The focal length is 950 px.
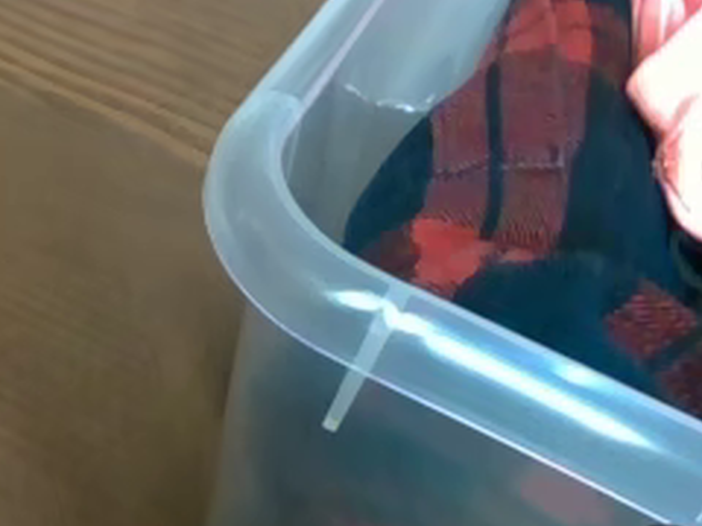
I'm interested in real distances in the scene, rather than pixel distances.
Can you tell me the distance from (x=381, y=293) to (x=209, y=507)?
0.138 meters

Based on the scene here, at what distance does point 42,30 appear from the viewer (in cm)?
35.2

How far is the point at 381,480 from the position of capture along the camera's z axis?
0.544 feet

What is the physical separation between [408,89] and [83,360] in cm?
11.9

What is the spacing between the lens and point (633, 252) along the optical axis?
0.188m

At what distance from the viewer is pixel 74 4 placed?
36.8 centimetres

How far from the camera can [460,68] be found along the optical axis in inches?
9.03

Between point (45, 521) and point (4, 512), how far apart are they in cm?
1.0

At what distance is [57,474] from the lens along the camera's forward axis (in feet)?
0.773

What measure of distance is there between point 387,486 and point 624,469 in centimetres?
5.0

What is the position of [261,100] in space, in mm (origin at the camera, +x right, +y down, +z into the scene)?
(-14, -24, 143)

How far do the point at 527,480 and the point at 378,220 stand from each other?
2.34 inches

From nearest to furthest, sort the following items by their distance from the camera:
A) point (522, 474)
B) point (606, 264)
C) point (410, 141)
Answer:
point (522, 474) → point (606, 264) → point (410, 141)

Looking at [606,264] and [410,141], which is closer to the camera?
[606,264]

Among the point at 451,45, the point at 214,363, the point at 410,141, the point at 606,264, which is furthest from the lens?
the point at 214,363

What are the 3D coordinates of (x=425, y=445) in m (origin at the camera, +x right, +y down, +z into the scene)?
(0.011, 0.029, 0.155)

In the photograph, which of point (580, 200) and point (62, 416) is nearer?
point (580, 200)

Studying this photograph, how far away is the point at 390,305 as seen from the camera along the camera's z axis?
0.123m

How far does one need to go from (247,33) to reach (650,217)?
0.231 metres

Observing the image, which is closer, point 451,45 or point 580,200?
point 580,200

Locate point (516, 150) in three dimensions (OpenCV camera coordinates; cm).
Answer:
(3.1, -2.2, 19.6)

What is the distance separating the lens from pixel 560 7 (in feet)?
0.752

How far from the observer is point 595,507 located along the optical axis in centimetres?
14.9
